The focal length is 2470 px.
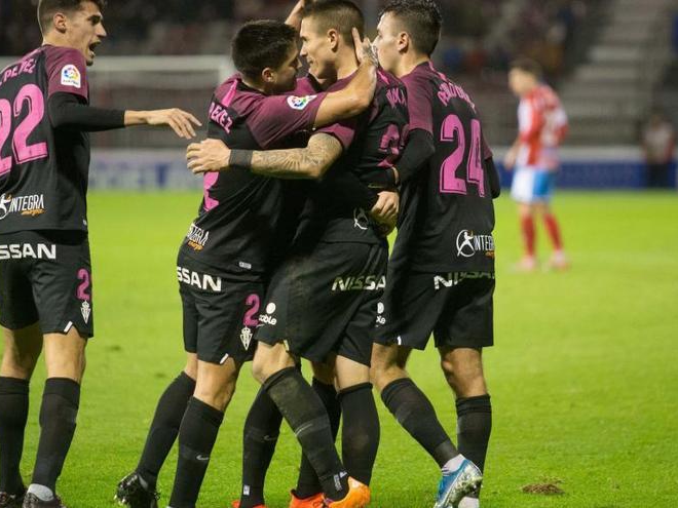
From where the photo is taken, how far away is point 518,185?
99.5 feet

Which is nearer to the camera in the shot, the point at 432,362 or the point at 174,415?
the point at 174,415

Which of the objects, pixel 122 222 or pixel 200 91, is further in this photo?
pixel 200 91

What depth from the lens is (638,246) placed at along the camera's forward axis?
35.2m

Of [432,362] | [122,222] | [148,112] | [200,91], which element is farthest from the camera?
[200,91]

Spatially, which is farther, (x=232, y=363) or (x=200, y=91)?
(x=200, y=91)

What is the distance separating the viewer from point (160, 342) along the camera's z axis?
2027 centimetres

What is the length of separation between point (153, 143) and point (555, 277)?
97.6 ft

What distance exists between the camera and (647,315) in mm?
23280

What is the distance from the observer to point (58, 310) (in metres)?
10.7

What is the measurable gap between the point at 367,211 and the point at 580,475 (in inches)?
100

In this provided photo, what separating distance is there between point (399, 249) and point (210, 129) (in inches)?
60.2

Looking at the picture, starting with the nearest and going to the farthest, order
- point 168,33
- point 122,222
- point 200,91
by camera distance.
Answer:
point 122,222, point 200,91, point 168,33

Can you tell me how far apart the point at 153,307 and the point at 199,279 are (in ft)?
44.6

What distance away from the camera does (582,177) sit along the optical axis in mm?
59499

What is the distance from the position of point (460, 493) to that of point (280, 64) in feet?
6.46

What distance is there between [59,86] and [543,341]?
35.1 ft

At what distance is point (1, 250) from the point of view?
35.9 ft

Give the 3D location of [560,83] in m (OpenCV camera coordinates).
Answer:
(6.05, -4.66, 67.66)

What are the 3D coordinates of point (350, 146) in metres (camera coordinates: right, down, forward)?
(0.05, -0.46, 10.56)

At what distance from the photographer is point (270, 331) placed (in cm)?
1032

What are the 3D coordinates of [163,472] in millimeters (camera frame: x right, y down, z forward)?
(-882, 1102, 12449)

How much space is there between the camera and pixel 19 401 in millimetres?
11141
